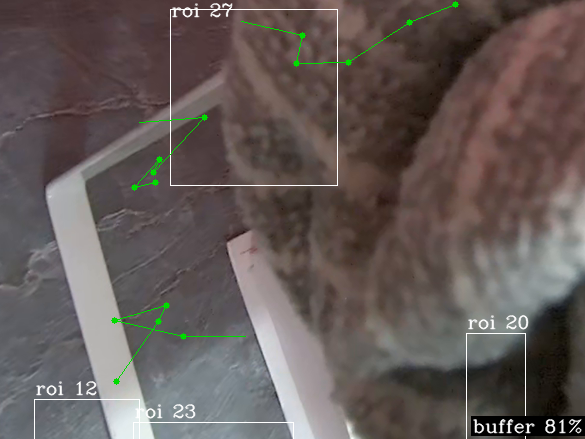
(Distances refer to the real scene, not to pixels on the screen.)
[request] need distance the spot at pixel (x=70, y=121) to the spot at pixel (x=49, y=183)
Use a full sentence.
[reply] The distance of the spot at pixel (x=70, y=121) from the spot at pixel (x=49, y=183) is about 0.022 m.
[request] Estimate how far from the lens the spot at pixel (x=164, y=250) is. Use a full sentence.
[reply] The estimated depth of the spot at pixel (x=164, y=250) from the camera is 0.254 m.
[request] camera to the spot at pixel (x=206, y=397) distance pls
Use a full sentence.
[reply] The depth at the spot at pixel (x=206, y=397) is 0.256 m.
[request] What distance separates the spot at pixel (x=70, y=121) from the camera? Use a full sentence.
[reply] Relative to the camera, the spot at pixel (x=70, y=121) sits at a depth of 0.242 m.
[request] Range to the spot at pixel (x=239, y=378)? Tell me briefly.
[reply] The spot at pixel (x=239, y=378) sits 0.263 m from the camera.
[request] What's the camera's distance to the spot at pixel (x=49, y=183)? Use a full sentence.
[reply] The camera is separated from the spot at pixel (x=49, y=183) by 0.237 m.
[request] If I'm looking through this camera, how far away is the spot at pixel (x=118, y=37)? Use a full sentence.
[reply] The camera's distance to the spot at pixel (x=118, y=37) comes out to 0.253 m.
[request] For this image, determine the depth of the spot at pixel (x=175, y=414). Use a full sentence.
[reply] Measured from the camera, the spot at pixel (x=175, y=414) is 0.251 m away.
